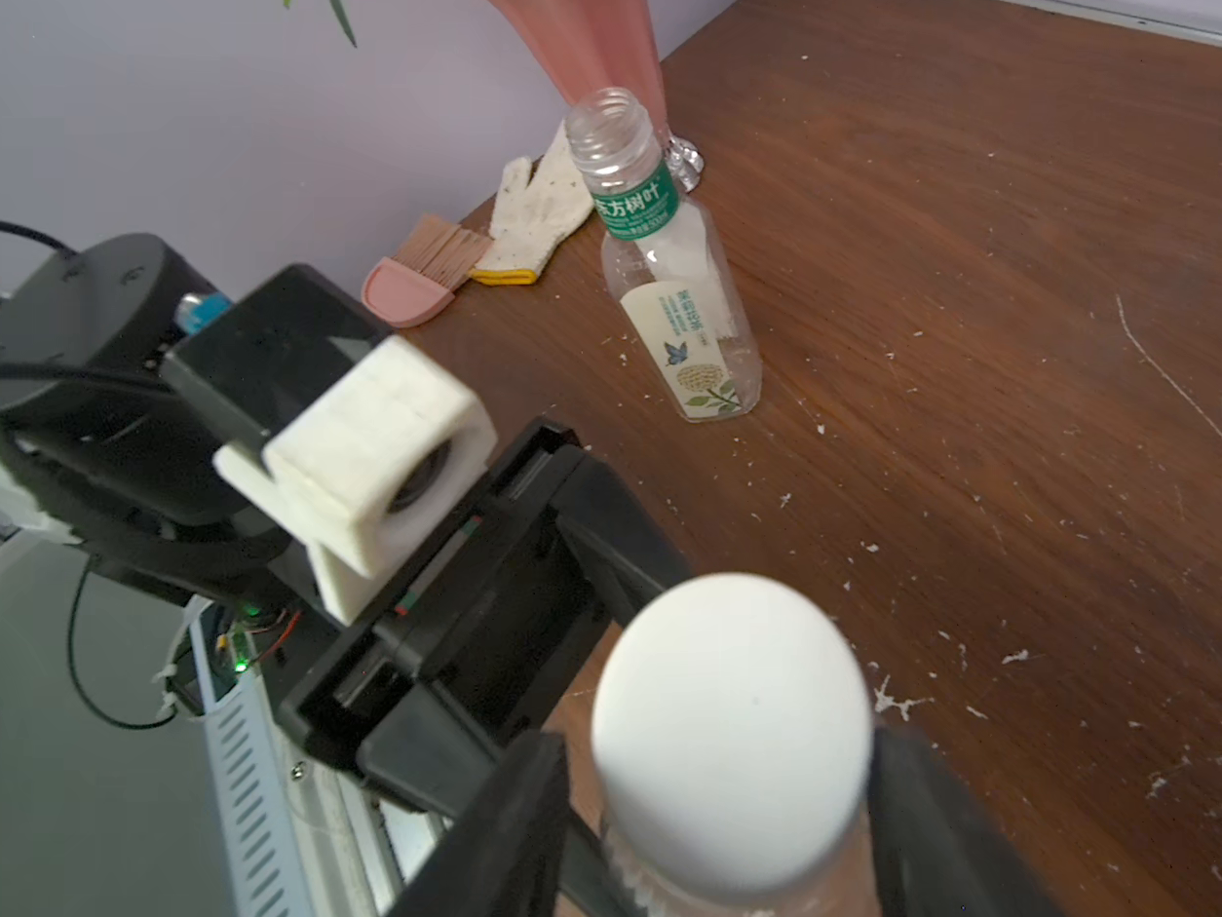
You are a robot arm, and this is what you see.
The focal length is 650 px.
If something moved straight from the lens to each object at the same pace, which trip, to the pink vase or the white bottle cap at (731, 711), would be slower? Answer: the pink vase
Which of the labelled bottle at (667, 264) or the white bottle cap at (731, 711) would a ball rolled straight from the camera at constant speed hit first, if aimed at each in turn? Answer: the white bottle cap
At the same range, which of the white bottle cap at (731, 711) or the labelled bottle at (667, 264) would return more points to a depth camera? Answer: the labelled bottle
In a largest-first ranking, would it be wrong to place the white bottle cap at (731, 711) ahead of the labelled bottle at (667, 264)? Answer: yes
